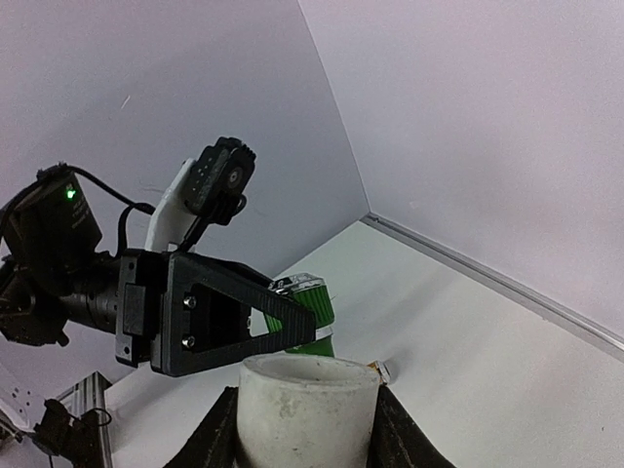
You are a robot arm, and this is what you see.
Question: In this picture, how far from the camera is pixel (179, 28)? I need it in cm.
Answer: 47.6 cm

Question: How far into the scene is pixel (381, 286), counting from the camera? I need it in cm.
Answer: 58.4 cm

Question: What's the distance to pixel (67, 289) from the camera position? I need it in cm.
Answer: 19.4 cm

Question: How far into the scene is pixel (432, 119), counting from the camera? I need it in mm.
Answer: 477 mm

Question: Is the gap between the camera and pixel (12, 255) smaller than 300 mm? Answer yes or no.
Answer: yes

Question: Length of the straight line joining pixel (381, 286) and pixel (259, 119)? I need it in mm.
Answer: 383 mm

